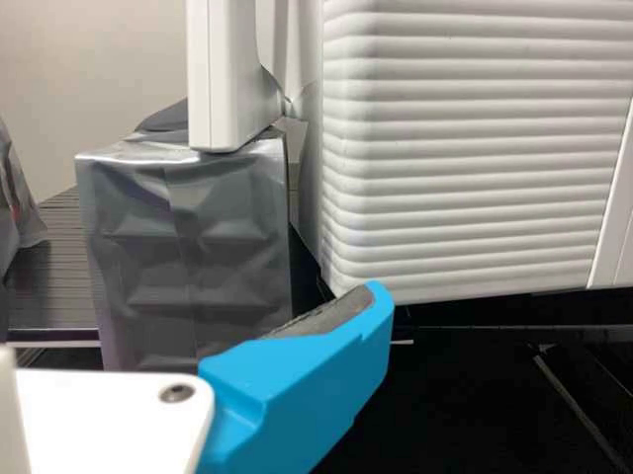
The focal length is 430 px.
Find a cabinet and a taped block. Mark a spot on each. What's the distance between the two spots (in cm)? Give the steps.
Cabinet: pixel (465, 148), depth ≈ 18.0 cm
Taped block: pixel (189, 248), depth ≈ 20.3 cm
Gap across the image ≈ 12.8 cm
Depth gap = 20.3 − 18.0 = 2.3 cm
Straight-line distance = √(gap across the image² + depth gap²) = √(12.8² + 2.3²) = 13.0 cm
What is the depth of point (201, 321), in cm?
21.9
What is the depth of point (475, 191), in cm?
18.9
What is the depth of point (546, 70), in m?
0.17
